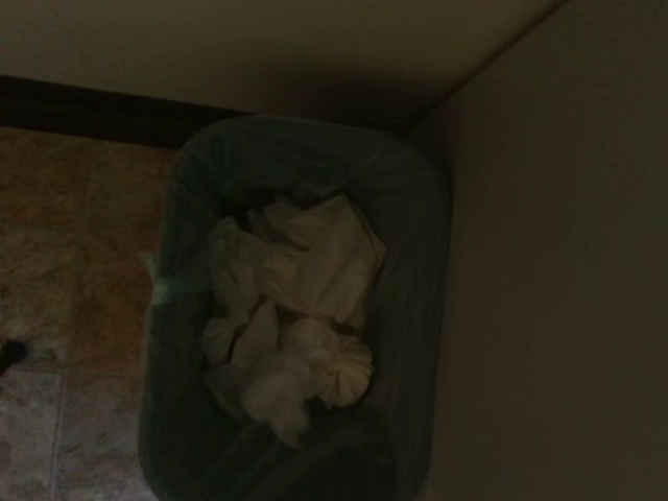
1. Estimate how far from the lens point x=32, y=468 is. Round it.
37 in.
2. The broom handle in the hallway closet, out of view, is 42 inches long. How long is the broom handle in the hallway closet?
The broom handle is 42 inches long.
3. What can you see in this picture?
A dimly lit bin with a liner, holding crumpled white paper or tissues, stands in a corner on a brownish tiled floor.
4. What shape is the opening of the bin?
It is a rectangle with rounded corners.
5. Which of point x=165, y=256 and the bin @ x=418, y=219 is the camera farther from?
The bin @ x=418, y=219.
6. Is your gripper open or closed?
Can't tell; it isn't clearly visible.
